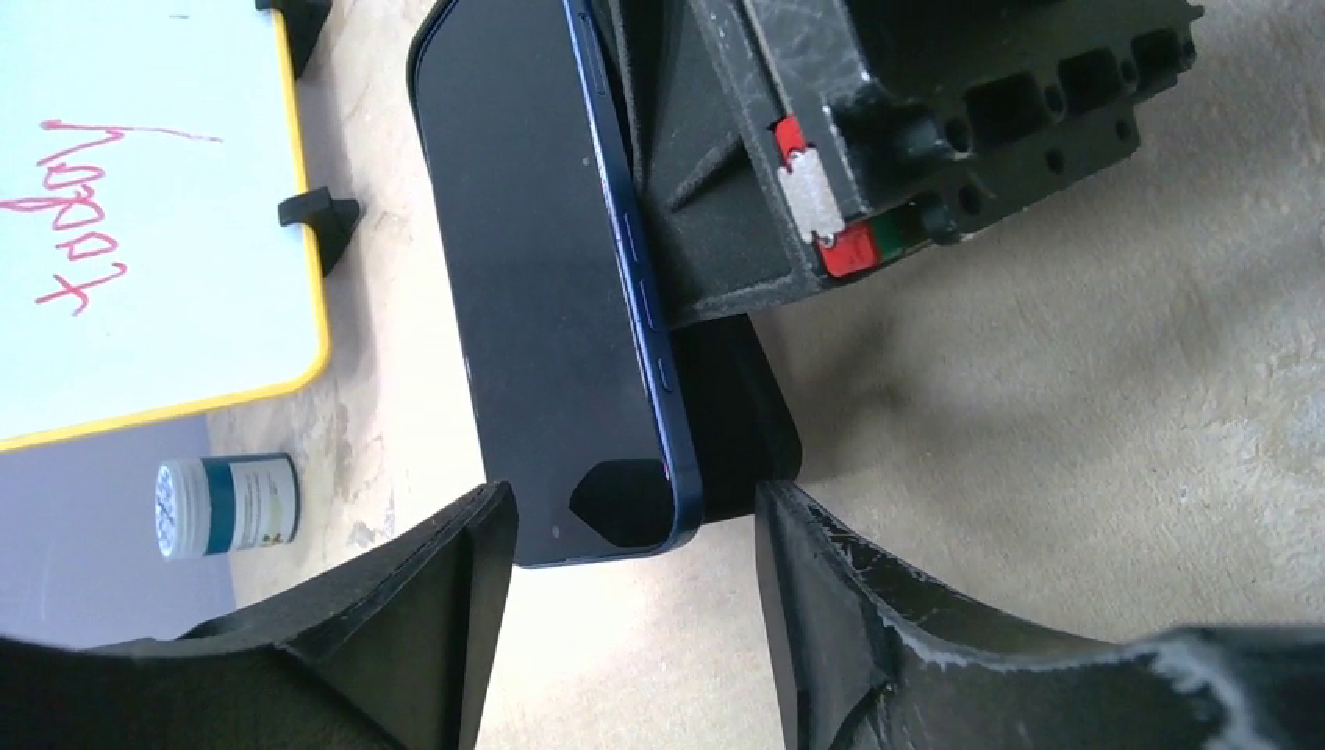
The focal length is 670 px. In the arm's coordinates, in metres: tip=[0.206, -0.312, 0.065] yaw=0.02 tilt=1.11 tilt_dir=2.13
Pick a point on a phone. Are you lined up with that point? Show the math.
Phone: at (577, 399)
Spot straight below the gripper: (637, 494)
Offset right in the image ≈ -0.010 m
Offset up in the image ≈ 0.021 m
Image right, in the arm's axes = (cos(yaw), sin(yaw)) = (cos(0.02), sin(0.02)) = (1.000, 0.020)
Image up, in the arm's axes = (-sin(yaw), cos(yaw)) = (-0.020, 1.000)
Move = offset right × image right + offset up × image up = -0.010 × (1.000, 0.020) + 0.021 × (-0.020, 1.000) = (-0.010, 0.021) m
Goal = tip + move = (0.206, -0.312) + (-0.010, 0.021) = (0.196, -0.291) m
Distance to move = √((-0.010)² + 0.021²) = 0.023 m
Lined up (within 0.02 m)? 0.023 ≥ 0.02, so no
